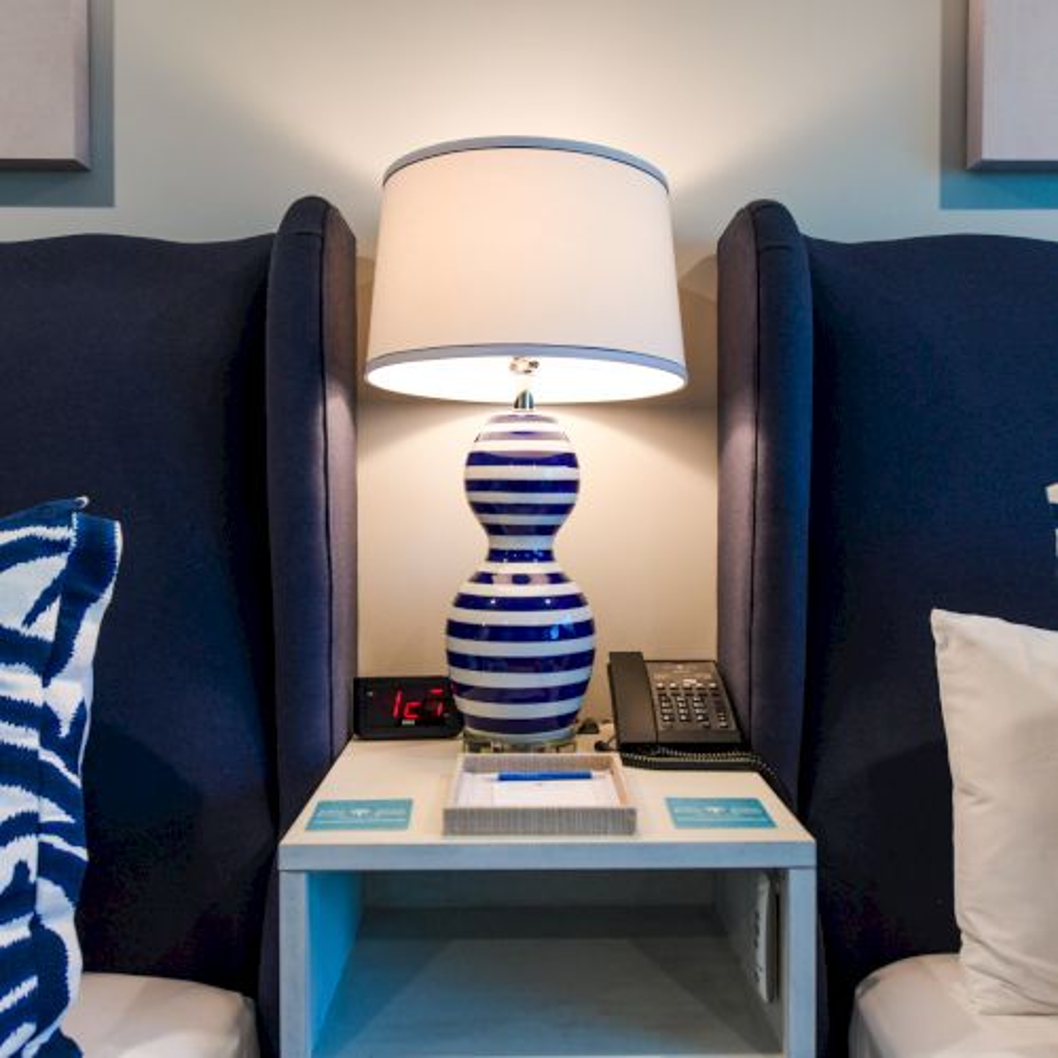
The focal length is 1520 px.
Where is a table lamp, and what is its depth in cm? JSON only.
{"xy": [519, 341], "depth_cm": 166.5}
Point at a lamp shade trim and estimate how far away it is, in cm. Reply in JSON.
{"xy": [534, 352], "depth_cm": 166.9}
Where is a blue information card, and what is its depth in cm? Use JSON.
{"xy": [718, 813], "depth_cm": 162.7}
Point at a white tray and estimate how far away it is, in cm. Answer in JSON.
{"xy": [538, 796], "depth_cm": 164.4}
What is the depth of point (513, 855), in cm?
155.8
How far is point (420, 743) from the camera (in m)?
1.872
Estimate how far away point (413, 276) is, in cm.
172.0
